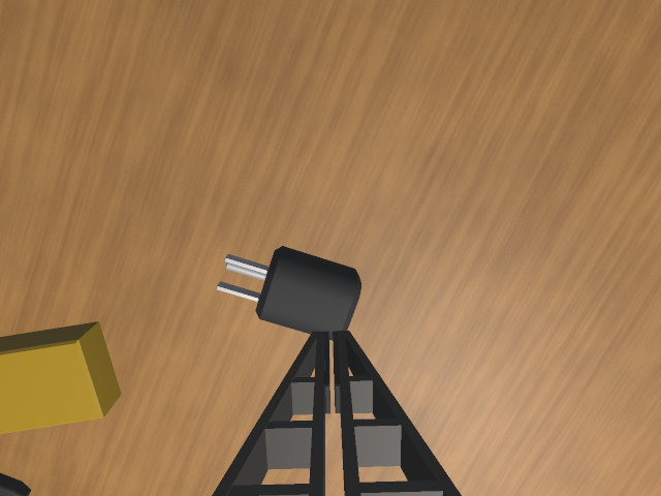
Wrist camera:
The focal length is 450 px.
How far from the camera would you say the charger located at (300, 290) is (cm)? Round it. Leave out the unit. 18
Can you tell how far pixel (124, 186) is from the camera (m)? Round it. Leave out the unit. 0.20
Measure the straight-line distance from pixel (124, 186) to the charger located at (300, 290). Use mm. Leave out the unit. 90
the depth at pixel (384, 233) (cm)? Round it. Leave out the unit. 20
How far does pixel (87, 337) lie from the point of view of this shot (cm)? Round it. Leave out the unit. 20
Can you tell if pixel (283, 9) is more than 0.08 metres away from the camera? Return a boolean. True
